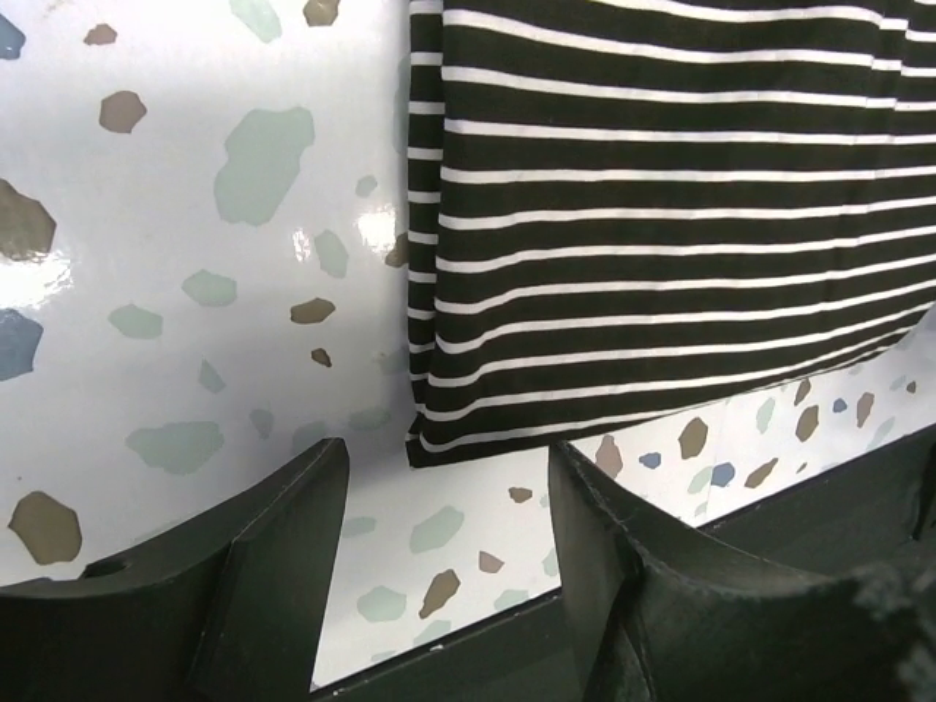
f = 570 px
Horizontal alignment with the striped cloth at (674,198) requires moving which way, left or right?
right

If the gripper moves 70 millimetres in the direction it points, is it still short of the striped cloth at (674,198), or not? True or false?
false

